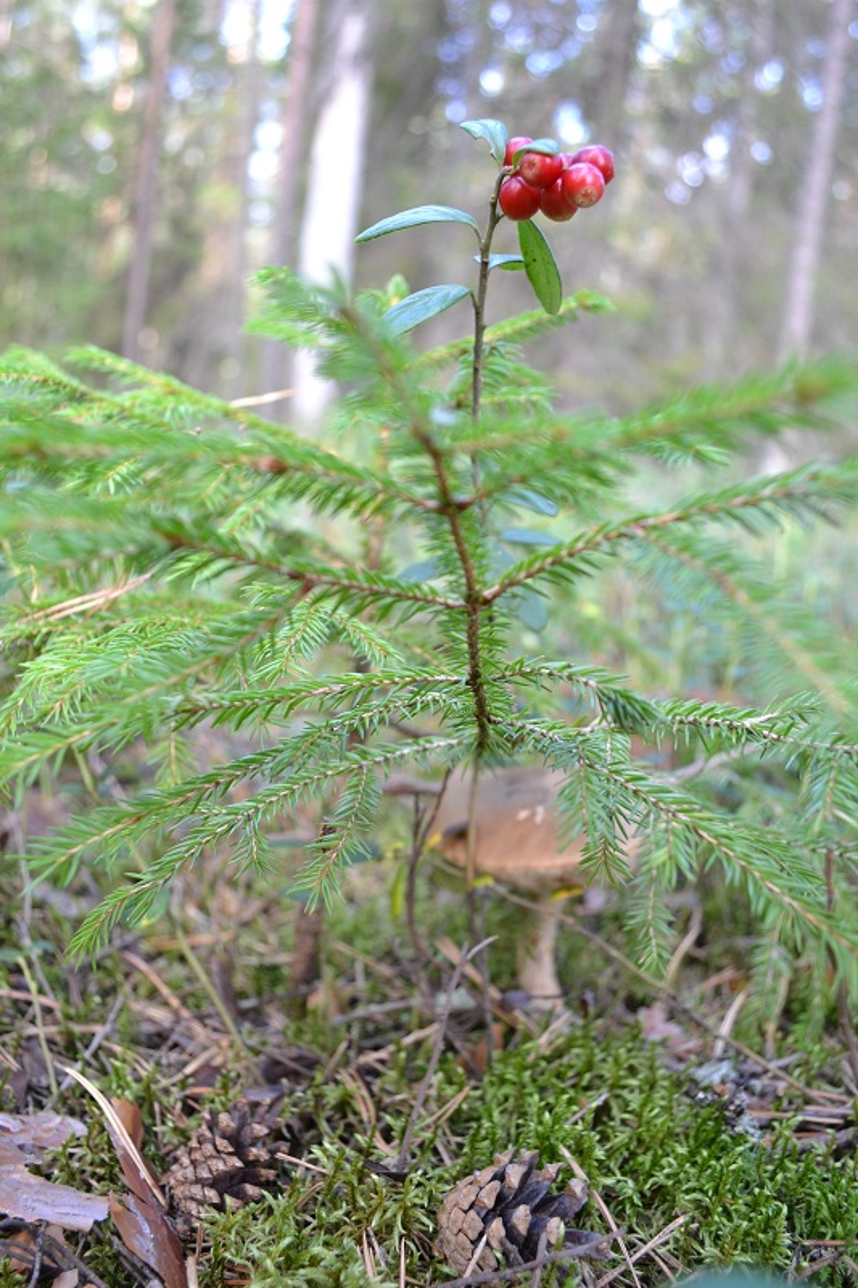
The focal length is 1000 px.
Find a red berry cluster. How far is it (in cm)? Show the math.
Position in the image: (554, 181)
Opposite edges: (499, 192), (612, 169)
Span in the image = √((612 - 499)² + (192 - 169)²) = 115 px
True span ≈ 2.4 cm
Depth = focal length · true span / span in the image = 1000 · 2.4 / 115 = 20.9 cm
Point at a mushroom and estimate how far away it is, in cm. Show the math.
Position in the image: (515, 855)
Opposite edges: (486, 770), (561, 999)
Span in the image = √((561 - 486)² + (999 - 770)²) = 241 px
True span ≈ 7.2 cm
Depth = focal length · true span / span in the image = 1000 · 7.2 / 241 = 29.9 cm
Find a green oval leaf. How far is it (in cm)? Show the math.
Position in the image: (417, 219)
Opposite edges: (358, 234), (469, 214)
Span in the image = √((469 - 358)² + (234 - 214)²) = 113 px
True span ≈ 2.5 cm
Depth = focal length · true span / span in the image = 1000 · 2.5 / 113 = 22.1 cm
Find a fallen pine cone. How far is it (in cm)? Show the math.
Position in the image: (509, 1214)
Opposite edges: (438, 1235), (586, 1193)
Span in the image = √((586 - 438)² + (1235 - 1193)²) = 154 px
True span ≈ 3.7 cm
Depth = focal length · true span / span in the image = 1000 · 3.7 / 154 = 24.0 cm
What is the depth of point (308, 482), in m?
0.181
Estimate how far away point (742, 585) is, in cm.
18.2
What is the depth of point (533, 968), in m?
0.337
